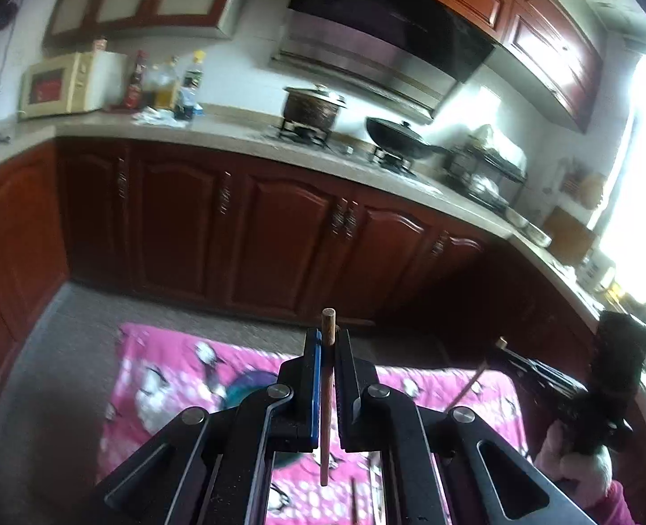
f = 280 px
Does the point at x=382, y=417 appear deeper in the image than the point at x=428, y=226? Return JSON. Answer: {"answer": false}
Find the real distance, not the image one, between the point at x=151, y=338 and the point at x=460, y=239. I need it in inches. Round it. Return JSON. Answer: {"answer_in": 45}
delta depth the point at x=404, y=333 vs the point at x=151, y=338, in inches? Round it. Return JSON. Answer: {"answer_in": 43}
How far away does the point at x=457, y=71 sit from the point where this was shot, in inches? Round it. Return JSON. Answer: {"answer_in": 38}
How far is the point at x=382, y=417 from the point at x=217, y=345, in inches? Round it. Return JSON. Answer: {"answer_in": 16}
